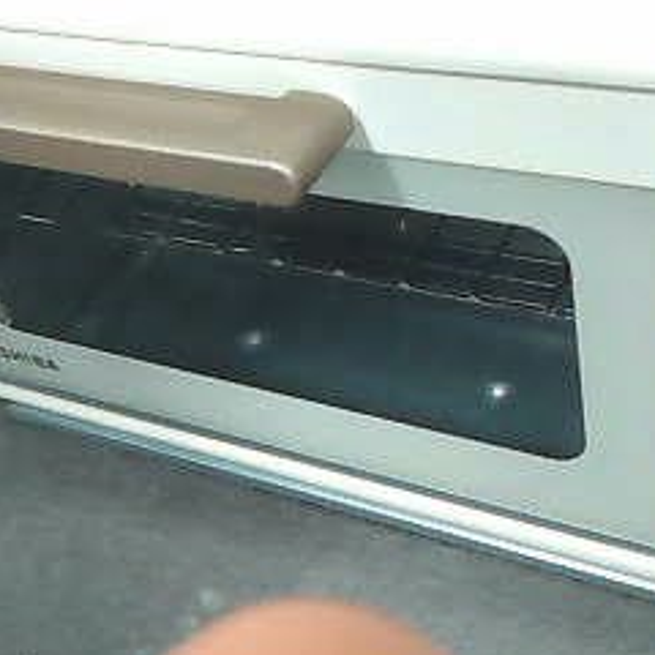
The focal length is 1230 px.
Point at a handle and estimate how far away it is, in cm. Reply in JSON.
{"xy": [216, 143], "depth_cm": 27.8}
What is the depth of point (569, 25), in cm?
24.5
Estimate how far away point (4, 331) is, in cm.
46.6
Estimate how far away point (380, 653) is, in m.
0.106
